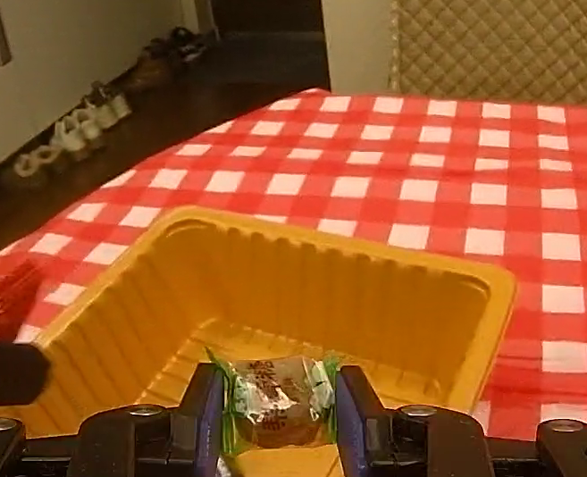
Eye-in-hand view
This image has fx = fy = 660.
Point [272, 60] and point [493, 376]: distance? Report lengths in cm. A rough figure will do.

281 cm

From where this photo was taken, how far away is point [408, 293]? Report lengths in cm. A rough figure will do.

35 cm

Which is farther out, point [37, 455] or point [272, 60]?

point [272, 60]

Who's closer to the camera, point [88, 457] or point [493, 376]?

point [88, 457]

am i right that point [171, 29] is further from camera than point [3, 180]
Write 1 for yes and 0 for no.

1

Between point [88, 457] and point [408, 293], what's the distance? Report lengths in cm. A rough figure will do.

28 cm

